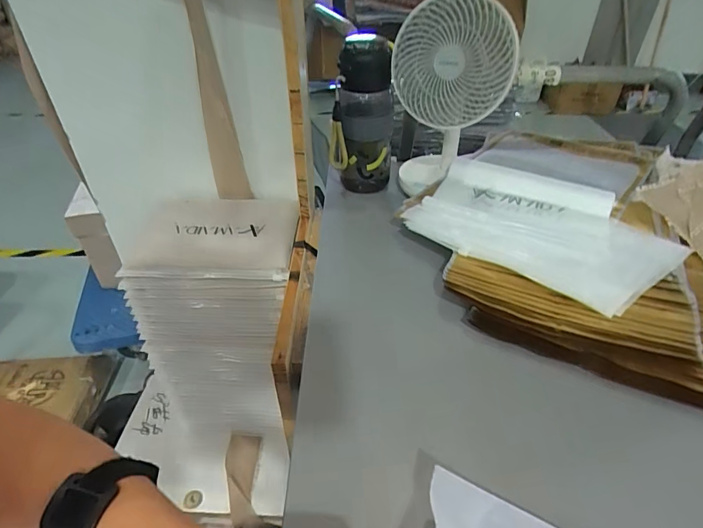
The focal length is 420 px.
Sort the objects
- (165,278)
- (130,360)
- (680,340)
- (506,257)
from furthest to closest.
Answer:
(130,360)
(165,278)
(506,257)
(680,340)

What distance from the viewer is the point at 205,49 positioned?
48.4 centimetres

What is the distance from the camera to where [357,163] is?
0.647 metres

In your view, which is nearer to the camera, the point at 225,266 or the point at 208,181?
the point at 225,266

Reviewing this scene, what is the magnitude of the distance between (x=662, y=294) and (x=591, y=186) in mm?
221

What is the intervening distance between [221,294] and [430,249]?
283 millimetres

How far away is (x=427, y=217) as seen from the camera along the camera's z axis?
1.840 feet

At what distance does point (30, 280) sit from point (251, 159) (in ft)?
4.133

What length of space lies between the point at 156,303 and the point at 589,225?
57.9cm

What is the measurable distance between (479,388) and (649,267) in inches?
9.14

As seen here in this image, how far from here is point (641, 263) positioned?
47.5cm

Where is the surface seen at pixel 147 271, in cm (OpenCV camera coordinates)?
(-26.3, 1.0, 54.6)

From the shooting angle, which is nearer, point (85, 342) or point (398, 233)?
point (398, 233)

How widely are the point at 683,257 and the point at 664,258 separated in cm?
3.0

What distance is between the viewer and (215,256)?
560 mm

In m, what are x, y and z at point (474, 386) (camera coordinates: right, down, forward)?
(0.133, 0.132, 0.458)

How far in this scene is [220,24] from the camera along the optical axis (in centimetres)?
53.1

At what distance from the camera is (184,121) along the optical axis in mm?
625

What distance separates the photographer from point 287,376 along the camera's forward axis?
1.438ft

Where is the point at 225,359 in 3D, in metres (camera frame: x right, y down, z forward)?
(-0.188, 0.142, 0.634)

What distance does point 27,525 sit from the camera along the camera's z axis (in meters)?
0.259

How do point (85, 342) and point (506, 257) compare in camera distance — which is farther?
point (85, 342)

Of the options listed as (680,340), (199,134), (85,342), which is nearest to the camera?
(680,340)
